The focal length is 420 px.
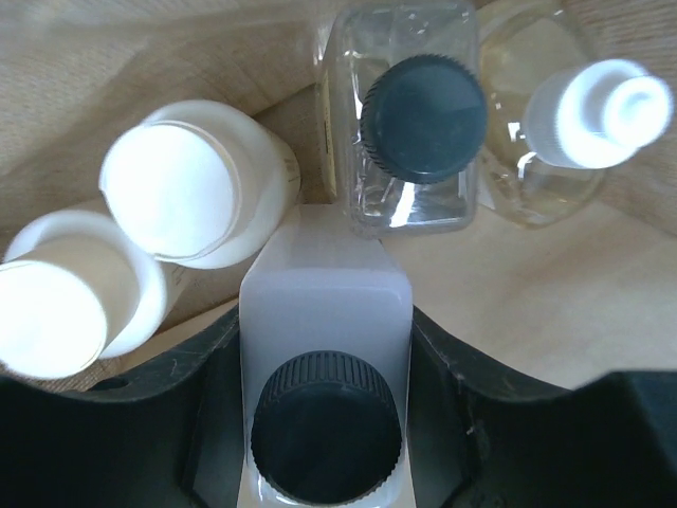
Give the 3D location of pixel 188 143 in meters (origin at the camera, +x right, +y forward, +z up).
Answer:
(-0.045, 0.129, 0.036)

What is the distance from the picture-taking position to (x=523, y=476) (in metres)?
0.06

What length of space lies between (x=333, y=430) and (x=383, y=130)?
0.250ft

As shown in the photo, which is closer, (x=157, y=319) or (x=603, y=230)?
(x=157, y=319)

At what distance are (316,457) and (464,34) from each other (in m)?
0.12

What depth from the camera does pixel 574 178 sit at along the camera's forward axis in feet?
0.50

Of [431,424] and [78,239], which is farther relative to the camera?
[78,239]

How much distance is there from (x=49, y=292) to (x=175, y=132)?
2.85 inches

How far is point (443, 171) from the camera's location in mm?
114

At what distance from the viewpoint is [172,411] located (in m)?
0.07

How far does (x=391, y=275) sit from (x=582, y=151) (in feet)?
0.22

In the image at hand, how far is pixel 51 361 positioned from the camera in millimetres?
149

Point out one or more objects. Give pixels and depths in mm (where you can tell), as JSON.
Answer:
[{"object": "slim clear dark-capped bottle", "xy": [418, 116]}, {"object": "white square dark-capped bottle", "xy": [324, 279], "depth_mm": 109}, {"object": "white-capped bottle", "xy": [577, 116], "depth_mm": 117}]

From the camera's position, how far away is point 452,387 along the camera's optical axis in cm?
7.9

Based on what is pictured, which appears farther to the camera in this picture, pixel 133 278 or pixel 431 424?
pixel 133 278

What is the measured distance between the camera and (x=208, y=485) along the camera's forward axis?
89mm

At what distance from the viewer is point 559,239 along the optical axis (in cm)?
22.1

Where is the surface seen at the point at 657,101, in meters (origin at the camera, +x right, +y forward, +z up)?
(0.085, 0.107, 0.041)
